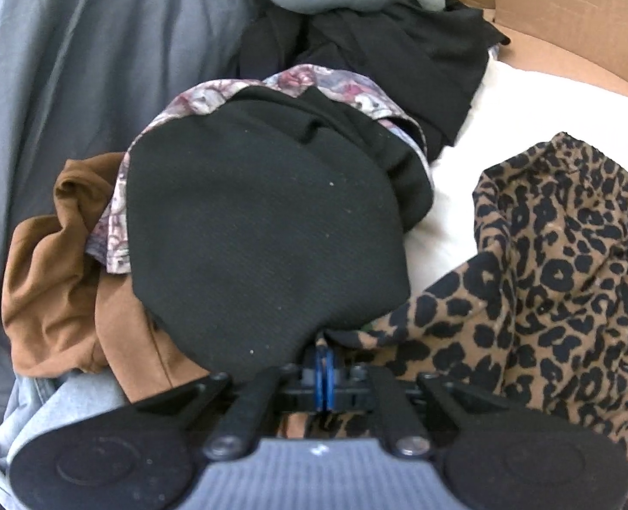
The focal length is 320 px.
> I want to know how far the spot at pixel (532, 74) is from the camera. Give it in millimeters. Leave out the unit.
304
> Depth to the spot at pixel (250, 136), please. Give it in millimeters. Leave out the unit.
205
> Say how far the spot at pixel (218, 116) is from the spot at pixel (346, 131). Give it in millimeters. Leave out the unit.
98
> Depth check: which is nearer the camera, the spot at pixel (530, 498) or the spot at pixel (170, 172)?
spot at pixel (530, 498)
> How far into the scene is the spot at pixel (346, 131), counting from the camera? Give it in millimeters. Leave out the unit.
215
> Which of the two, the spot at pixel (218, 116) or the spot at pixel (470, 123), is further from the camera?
spot at pixel (470, 123)
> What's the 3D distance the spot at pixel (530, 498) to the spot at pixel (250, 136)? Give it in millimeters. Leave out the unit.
226
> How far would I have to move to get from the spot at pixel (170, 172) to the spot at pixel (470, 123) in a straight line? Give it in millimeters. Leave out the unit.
316
